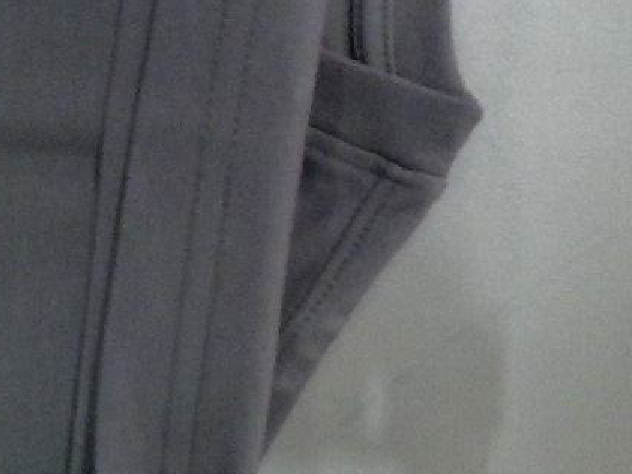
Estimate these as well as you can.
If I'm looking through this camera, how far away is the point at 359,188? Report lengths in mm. 157 mm
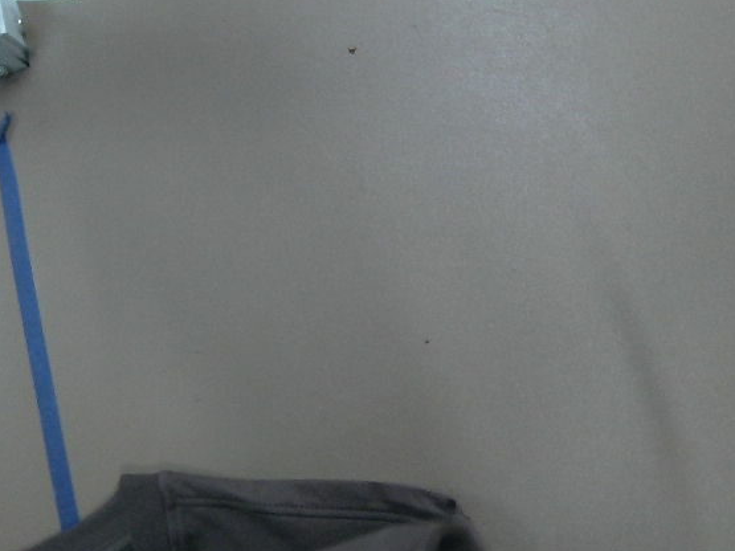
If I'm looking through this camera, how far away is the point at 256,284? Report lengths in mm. 283 mm
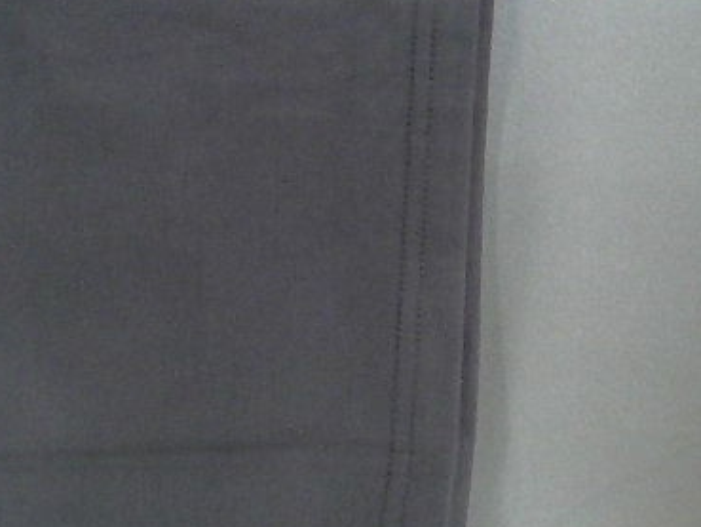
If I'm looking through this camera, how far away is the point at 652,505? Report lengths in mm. 285 mm
